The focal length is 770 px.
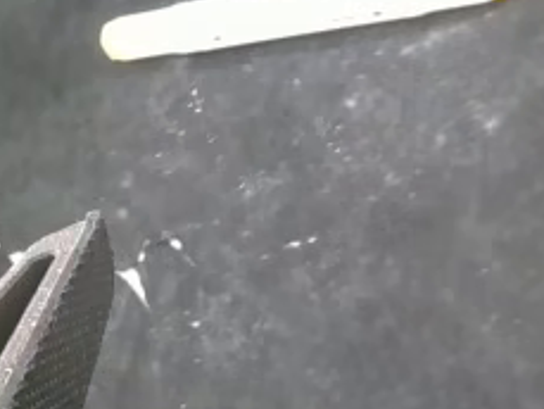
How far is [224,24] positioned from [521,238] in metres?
0.141

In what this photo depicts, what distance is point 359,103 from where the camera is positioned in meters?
0.276

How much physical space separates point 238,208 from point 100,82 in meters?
0.091

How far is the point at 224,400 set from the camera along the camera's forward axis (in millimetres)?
234

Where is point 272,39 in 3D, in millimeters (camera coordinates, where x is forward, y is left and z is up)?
(304, -1, 62)

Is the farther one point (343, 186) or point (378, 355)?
point (343, 186)

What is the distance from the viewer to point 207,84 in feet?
0.994

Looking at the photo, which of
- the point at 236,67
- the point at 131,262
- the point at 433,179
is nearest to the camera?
the point at 433,179

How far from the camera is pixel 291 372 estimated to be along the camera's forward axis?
9.13 inches

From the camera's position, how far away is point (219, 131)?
289 mm

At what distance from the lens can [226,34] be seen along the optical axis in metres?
0.303

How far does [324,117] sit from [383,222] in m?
0.049

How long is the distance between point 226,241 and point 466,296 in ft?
0.274

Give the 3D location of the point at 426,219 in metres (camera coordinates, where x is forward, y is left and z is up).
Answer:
(0.244, -0.050, -0.005)

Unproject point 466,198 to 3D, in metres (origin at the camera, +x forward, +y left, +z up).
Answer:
(0.244, -0.062, 0.002)

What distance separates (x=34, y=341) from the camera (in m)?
0.100

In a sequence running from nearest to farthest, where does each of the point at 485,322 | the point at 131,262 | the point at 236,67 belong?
1. the point at 485,322
2. the point at 131,262
3. the point at 236,67

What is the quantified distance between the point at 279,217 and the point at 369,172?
34mm

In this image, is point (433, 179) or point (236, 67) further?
point (236, 67)

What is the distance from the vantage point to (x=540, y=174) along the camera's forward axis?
24.0 cm

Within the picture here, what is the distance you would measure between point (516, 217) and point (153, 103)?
147 millimetres

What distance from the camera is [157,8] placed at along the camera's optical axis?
1.092ft

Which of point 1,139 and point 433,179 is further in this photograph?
point 1,139
